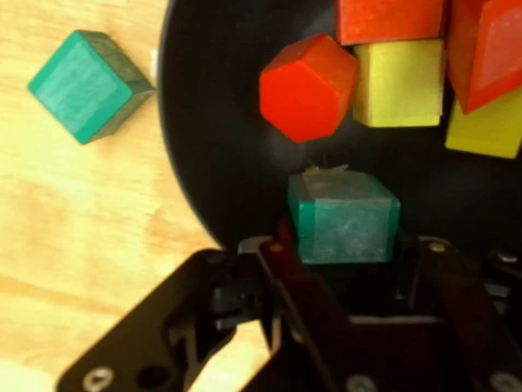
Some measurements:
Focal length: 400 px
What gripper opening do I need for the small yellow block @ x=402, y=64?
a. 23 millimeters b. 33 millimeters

b.

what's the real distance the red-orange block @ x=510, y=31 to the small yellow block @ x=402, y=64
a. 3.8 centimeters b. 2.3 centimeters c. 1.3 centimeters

a.

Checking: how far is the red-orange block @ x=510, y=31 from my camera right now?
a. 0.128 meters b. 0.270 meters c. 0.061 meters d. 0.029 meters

a.

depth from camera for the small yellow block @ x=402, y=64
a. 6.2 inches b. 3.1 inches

a.

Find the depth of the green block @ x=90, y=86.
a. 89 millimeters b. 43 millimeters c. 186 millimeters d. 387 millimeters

c.

